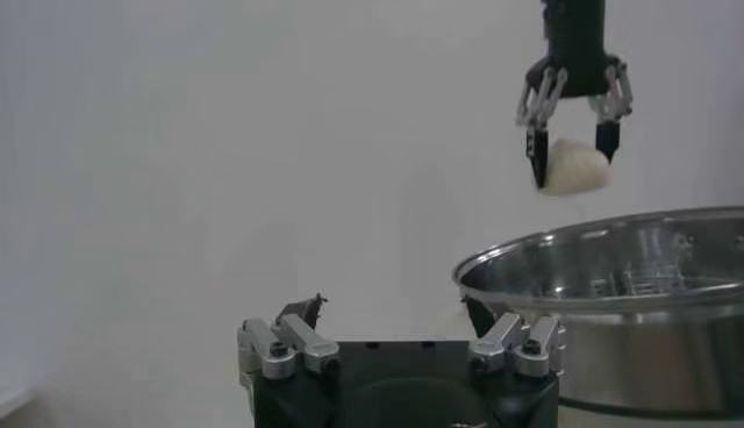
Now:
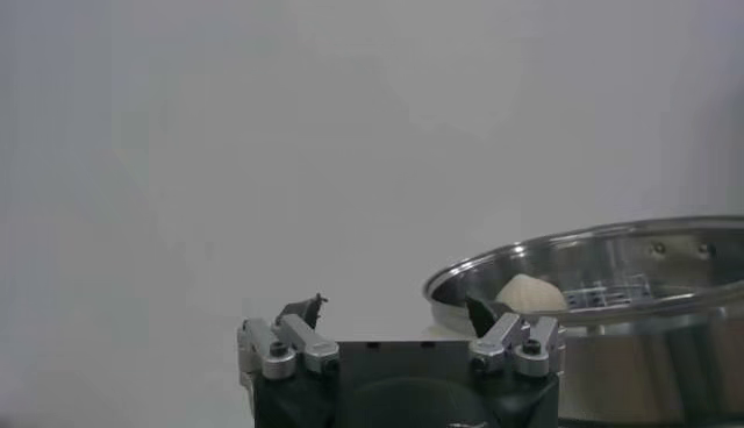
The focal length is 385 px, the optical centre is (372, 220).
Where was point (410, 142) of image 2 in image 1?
[436, 129]
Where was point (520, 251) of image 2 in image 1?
[548, 240]
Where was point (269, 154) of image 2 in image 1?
[295, 140]
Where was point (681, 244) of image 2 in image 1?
[718, 235]
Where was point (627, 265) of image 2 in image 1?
[658, 255]
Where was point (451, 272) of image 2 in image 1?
[479, 259]
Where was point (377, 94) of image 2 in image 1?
[403, 81]
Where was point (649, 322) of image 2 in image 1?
[689, 311]
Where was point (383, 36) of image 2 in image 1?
[409, 21]
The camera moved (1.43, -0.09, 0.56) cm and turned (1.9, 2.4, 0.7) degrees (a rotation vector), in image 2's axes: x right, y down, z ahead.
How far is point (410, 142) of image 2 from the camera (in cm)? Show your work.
In image 1: (436, 129)
Lens distortion: small
With the camera's turn undone = (436, 129) rotated by (-1.9, -2.4, -0.7) degrees = (418, 142)
Shift in x = 418 - 410 = 8 px, too small to triangulate
Depth by eye ≈ 65.9 cm
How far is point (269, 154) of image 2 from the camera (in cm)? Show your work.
In image 1: (295, 140)
Lens distortion: small
With the camera's turn undone = (295, 140) rotated by (-1.9, -2.4, -0.7) degrees = (278, 154)
Shift in x = 278 - 269 = 9 px, too small to triangulate
Depth by eye ≈ 61.2 cm
